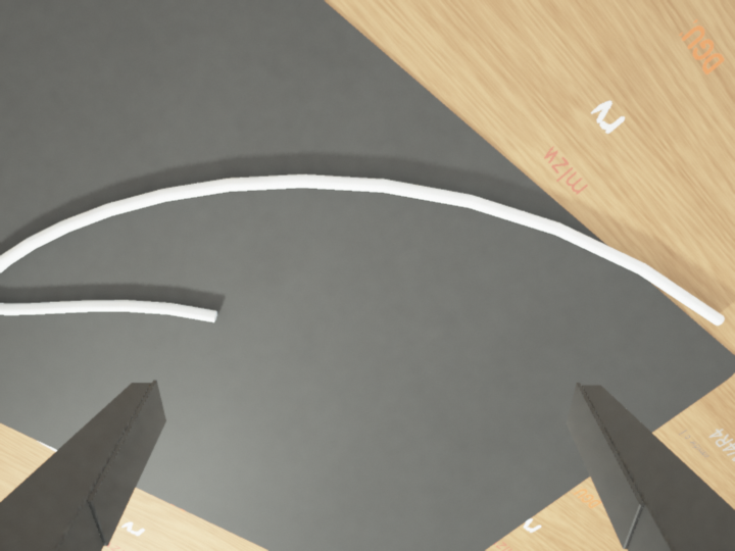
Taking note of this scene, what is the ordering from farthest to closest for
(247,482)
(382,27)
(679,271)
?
(247,482)
(679,271)
(382,27)

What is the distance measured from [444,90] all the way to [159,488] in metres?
0.278

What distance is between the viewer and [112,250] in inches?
9.64

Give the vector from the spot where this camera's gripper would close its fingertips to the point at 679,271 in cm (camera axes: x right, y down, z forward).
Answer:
(14.7, -3.2, 12.0)

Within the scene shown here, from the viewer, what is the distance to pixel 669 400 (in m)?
0.285

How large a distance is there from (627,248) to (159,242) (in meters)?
0.215

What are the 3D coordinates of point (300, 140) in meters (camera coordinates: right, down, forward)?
(-0.028, -0.056, 0.220)

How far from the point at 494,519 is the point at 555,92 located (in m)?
0.256

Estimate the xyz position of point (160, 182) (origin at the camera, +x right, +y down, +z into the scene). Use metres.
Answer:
(-0.089, -0.040, 0.229)

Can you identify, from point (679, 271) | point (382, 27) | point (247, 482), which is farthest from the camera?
point (247, 482)

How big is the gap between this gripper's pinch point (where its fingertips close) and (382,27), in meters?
0.144

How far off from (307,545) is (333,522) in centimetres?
2.8

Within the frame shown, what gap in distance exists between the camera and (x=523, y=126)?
8.57 inches

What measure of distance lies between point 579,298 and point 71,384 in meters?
0.265

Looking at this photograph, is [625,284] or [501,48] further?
[625,284]

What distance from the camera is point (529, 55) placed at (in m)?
0.205

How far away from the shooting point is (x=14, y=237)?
0.794 ft

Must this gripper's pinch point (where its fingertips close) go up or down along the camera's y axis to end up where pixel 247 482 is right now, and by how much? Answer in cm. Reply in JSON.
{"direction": "down", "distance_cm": 9.3}

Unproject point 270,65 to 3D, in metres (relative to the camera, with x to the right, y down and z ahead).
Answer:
(-0.038, -0.082, 0.207)

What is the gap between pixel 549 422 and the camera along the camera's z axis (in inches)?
11.56

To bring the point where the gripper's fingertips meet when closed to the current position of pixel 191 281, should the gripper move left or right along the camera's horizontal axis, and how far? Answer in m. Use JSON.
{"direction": "left", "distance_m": 0.084}

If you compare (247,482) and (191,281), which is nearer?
(191,281)

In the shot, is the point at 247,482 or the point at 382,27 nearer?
the point at 382,27

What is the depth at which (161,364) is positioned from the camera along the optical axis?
10.87 inches

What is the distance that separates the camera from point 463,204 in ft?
0.748

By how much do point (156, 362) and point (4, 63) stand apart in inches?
5.86

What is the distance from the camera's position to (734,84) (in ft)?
0.687
